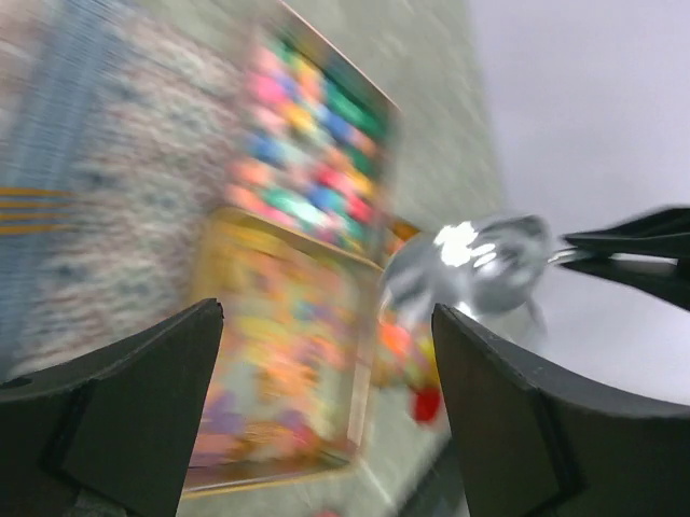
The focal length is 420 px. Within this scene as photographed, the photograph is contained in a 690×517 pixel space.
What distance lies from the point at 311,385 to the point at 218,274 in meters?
0.14

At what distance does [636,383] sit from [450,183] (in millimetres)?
590

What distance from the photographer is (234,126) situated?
331 mm

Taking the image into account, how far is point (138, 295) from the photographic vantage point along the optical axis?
28.3cm

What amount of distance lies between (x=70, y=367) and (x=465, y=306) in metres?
0.20

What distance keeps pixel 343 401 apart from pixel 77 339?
0.24 metres

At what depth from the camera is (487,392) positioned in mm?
93

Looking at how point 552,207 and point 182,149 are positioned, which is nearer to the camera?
point 182,149

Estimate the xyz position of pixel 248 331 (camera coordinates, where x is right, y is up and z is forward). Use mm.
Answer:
(-75, -55, 334)

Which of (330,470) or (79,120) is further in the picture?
(330,470)

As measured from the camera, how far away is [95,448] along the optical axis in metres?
0.07

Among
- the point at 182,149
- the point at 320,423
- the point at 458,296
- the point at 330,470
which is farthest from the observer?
the point at 320,423

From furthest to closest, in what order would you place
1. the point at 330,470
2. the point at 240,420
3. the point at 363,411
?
the point at 363,411 → the point at 330,470 → the point at 240,420

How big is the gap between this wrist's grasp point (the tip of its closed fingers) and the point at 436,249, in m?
0.11

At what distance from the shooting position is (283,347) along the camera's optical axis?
1.186 ft

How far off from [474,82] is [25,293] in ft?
2.22

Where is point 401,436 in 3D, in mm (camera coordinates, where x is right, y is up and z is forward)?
(70, -212, 506)

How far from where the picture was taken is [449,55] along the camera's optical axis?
626 millimetres

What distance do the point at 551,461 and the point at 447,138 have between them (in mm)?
600

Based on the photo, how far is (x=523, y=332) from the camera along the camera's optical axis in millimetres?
819

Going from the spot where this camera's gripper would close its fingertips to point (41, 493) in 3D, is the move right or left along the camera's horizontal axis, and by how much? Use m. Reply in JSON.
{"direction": "left", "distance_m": 0.042}

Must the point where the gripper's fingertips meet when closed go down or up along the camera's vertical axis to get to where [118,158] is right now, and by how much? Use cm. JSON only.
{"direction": "up", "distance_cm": 8.5}

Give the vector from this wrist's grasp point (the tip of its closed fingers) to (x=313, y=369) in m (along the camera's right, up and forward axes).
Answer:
(-0.022, -0.082, 0.236)

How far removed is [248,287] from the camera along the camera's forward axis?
0.33 m

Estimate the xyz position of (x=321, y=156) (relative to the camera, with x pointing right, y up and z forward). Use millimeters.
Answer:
(-21, 100, 403)

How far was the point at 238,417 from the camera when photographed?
0.33 m

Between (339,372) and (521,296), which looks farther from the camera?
(339,372)
